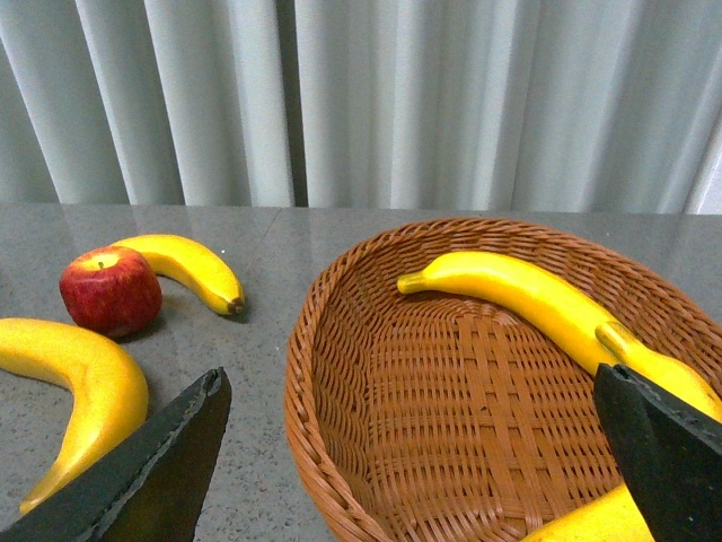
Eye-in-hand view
Looking from the gripper camera, is the apple @ x=111, y=294 or the banana @ x=178, y=259 the one closer to the fingertips? Answer: apple
How should the gripper move laterally to line up with the wicker basket @ x=442, y=422: to the right or to the left? Answer: right
Can you tell me whether the gripper should move up or down in the image to get away from the wicker basket @ x=442, y=422? Answer: up
